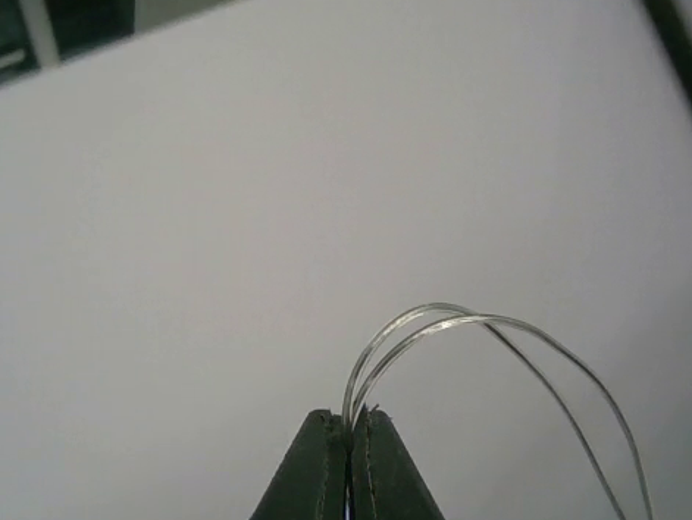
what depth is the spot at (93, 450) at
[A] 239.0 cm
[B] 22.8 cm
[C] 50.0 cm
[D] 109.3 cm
C
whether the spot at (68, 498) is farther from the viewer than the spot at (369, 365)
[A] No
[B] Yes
A
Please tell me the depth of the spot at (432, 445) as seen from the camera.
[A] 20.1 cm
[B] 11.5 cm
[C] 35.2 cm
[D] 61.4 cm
D
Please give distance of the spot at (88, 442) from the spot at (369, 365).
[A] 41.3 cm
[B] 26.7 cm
B
